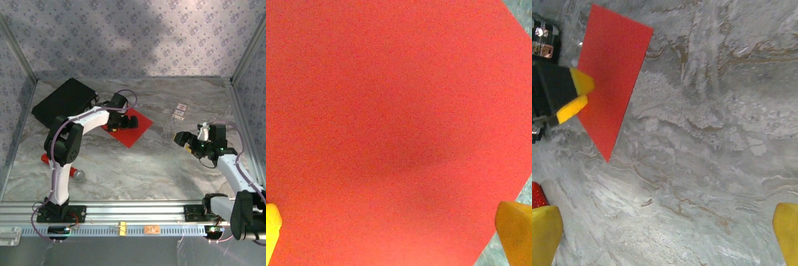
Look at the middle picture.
In the wrist camera view, aligning the jaws with the paper at (x=368, y=127) takes a move of 0.008 m left and 0.030 m up.
